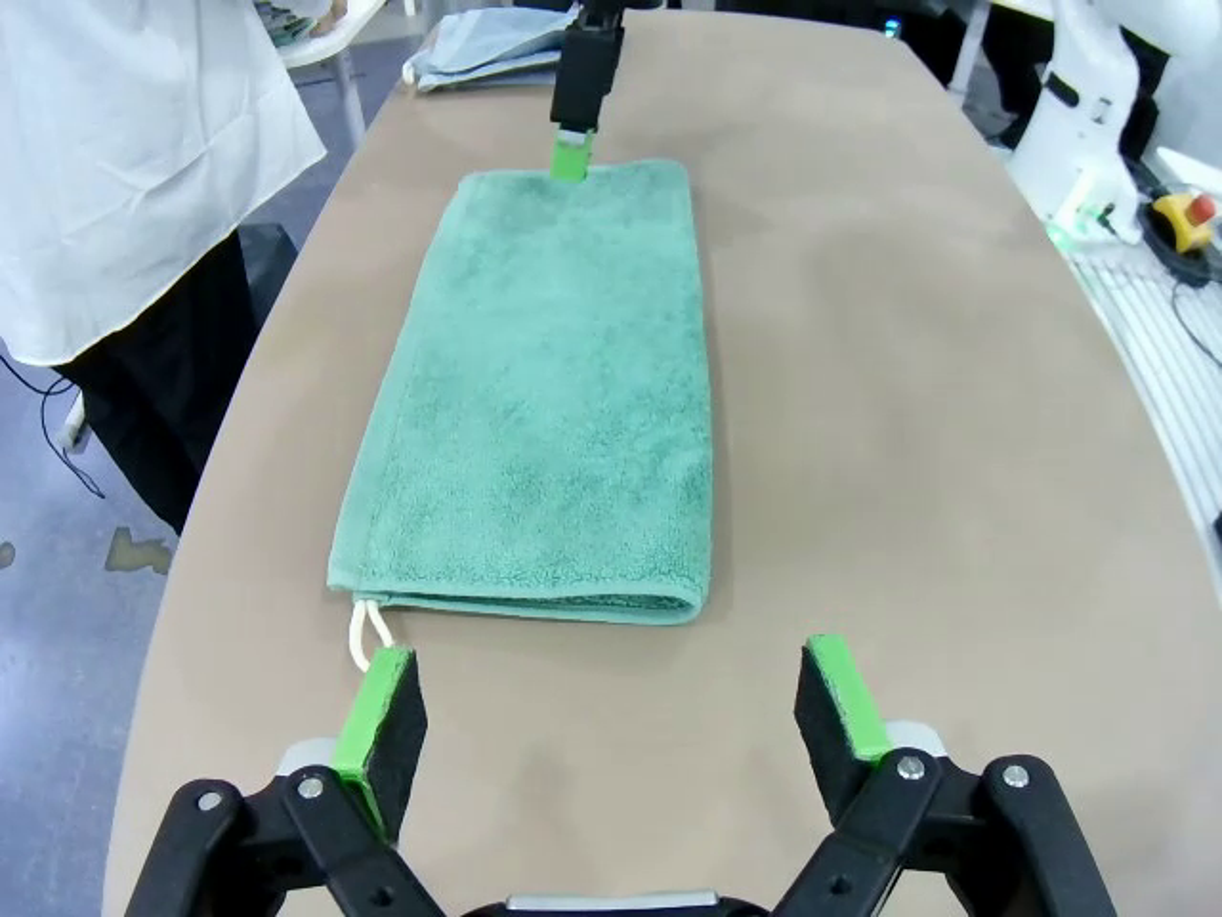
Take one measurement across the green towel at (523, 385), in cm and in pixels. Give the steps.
Physical span ~ 18.0 cm
Endpoints: (385, 378), (709, 395)
Span in the image = sqrt((709 - 385)**2 + (395 - 378)**2) = 324 px
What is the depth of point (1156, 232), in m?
0.71
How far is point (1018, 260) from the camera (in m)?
0.46
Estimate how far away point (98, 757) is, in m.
1.03
